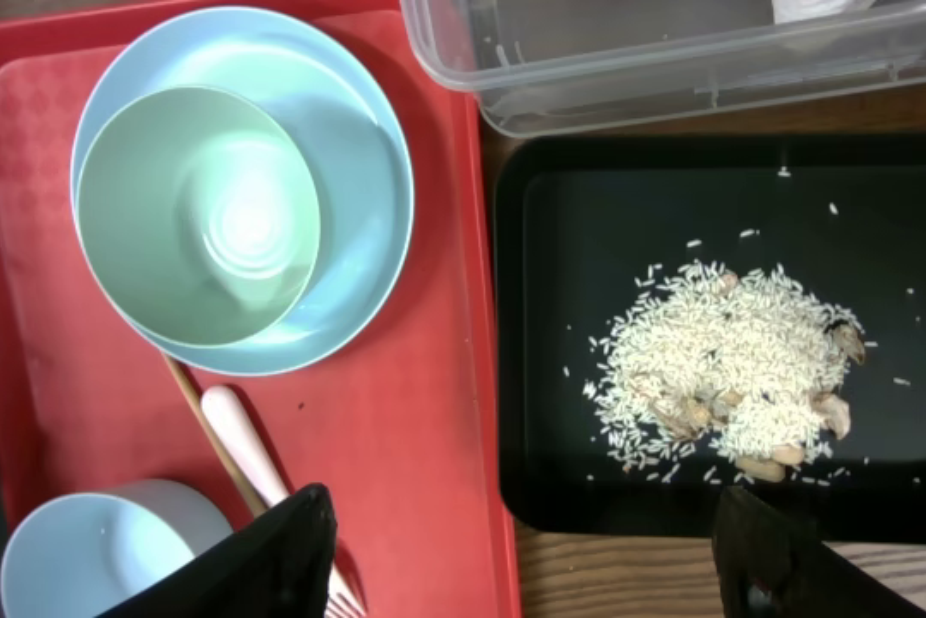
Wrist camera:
lateral offset of the plate at (366, 172) from the gripper fingers?
A. left 83 millimetres B. right 83 millimetres
A
lateral offset of the black tray at (563, 344) from the gripper fingers?
Right 20 millimetres.
Checking: how far is the black tray at (563, 344) from my camera right now?
A. 295 millimetres B. 135 millimetres
A
